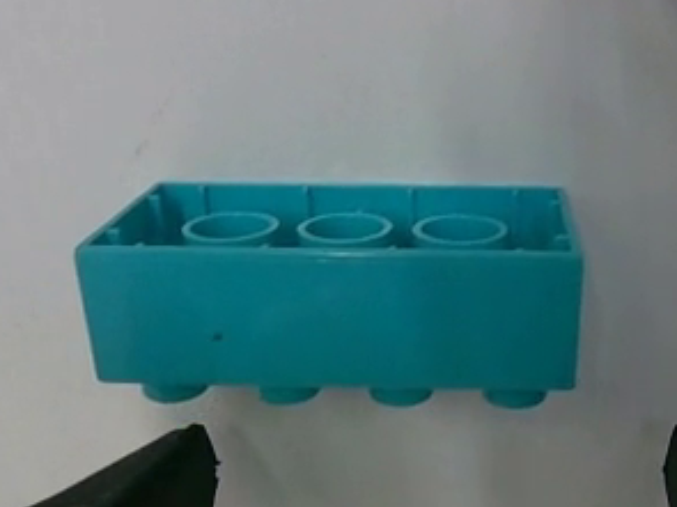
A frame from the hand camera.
### For this image, determine the depth of the spot at (170, 299). (Unit: cm) Answer in JSON.
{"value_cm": 11.6}

### From the viewpoint of this shot, is the spot at (320, 244) under 20 cm away? Answer in JSON.
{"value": true}

### which one closer to camera, the spot at (428, 125) or the spot at (485, 324)? Answer in JSON.
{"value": "spot at (485, 324)"}

### What distance is the spot at (453, 196) from the camera at? (Unit: cm) Answer in JSON.
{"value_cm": 13.4}

### Guess how far the spot at (35, 44) is from the lens. (Unit: cm) Answer in JSON.
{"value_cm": 14.1}

### How much distance separates the camera from the spot at (198, 228)? (Unit: cm) Answer in JSON.
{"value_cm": 12.8}

### how far the spot at (35, 44) from the spot at (453, 196)
(Unit: cm) Answer in JSON.
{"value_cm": 6.4}

